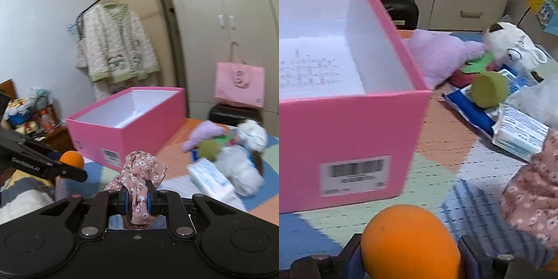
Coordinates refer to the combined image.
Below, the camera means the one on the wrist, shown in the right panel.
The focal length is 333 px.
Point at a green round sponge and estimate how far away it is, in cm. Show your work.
Pixel: (490, 90)
Edges: (475, 78), (503, 101)
Span in the image = √((503 - 475)² + (101 - 78)²) = 36 px
True span ≈ 3.8 cm
Depth = focal length × true span / span in the image = 333 × 3.8 / 36 = 35.1 cm
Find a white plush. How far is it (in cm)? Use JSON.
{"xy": [513, 43], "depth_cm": 39.6}
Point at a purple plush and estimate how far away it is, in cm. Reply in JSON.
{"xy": [442, 53], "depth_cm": 36.5}
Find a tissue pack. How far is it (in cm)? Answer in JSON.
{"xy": [521, 132], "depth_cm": 31.6}
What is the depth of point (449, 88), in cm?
39.6
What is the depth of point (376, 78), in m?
0.301
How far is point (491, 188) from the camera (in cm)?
30.2
